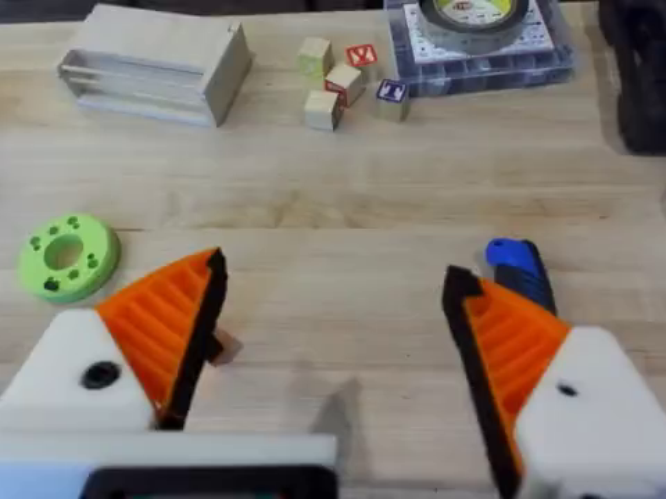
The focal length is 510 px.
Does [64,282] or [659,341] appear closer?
[659,341]

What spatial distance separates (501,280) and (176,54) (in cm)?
40.4

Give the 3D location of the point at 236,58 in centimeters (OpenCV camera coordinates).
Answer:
(-10.8, -21.4, 56.5)

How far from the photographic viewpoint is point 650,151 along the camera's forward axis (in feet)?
1.631

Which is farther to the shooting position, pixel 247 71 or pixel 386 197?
pixel 247 71

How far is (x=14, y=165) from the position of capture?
552 mm

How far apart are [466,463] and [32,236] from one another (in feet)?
1.438

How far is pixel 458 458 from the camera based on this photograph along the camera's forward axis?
15.35 inches

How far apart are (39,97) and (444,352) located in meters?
0.546

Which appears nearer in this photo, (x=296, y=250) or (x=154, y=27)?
(x=296, y=250)

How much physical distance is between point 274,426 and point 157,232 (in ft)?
0.731

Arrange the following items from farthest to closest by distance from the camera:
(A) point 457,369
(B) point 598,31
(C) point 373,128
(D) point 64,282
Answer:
(B) point 598,31 > (C) point 373,128 > (D) point 64,282 > (A) point 457,369

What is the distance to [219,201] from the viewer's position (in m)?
0.513

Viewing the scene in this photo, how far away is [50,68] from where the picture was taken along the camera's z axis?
622 millimetres

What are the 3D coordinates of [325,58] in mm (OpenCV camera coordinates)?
(-9, -213, 563)

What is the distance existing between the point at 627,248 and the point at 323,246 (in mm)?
275

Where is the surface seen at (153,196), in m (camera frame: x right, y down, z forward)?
(-0.185, -0.055, 0.521)

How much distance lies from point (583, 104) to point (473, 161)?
141 millimetres

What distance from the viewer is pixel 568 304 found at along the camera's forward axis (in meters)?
0.440

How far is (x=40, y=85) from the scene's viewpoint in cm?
60.8

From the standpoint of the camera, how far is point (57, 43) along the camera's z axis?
64.2cm

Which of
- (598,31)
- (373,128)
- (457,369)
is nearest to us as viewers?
(457,369)

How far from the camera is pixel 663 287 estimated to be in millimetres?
441
